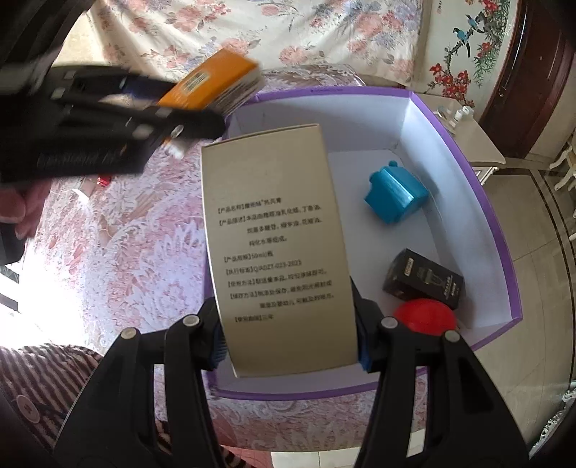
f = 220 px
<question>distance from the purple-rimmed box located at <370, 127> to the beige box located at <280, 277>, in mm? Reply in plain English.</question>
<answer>The distance separating the purple-rimmed box located at <370, 127> and the beige box located at <280, 277> is roughly 280 mm.</answer>
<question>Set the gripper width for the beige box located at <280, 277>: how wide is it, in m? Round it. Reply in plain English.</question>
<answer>The beige box located at <280, 277> is roughly 0.05 m across.</answer>
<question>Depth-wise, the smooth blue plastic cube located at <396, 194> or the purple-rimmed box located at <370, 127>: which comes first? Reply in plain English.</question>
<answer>Comparing the smooth blue plastic cube located at <396, 194> and the purple-rimmed box located at <370, 127>, the smaller distance from the camera belongs to the smooth blue plastic cube.</answer>
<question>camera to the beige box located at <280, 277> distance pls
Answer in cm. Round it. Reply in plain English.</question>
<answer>Looking through the camera, the beige box located at <280, 277> is about 8 cm away.</answer>
